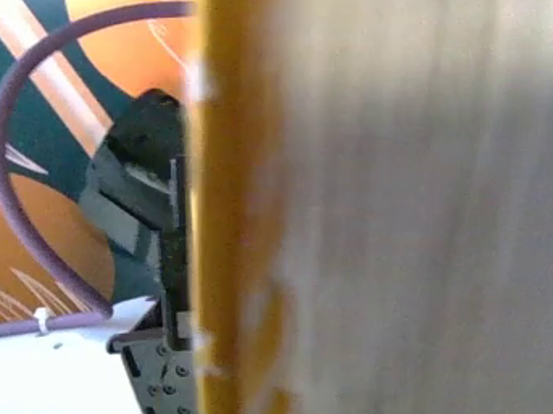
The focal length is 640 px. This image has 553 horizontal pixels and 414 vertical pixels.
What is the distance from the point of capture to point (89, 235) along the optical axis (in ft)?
2.225

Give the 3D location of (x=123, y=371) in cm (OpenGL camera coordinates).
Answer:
(-7.5, -8.2, -32.9)

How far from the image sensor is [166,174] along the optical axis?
29.3cm

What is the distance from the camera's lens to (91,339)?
1.133ft

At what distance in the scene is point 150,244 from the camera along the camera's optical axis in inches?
12.14

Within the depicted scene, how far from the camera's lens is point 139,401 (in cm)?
32.8

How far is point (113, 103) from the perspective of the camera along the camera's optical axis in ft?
2.085

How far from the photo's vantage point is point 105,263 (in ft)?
2.240

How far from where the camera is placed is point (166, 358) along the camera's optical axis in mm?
314

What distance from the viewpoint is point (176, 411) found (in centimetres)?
32.0
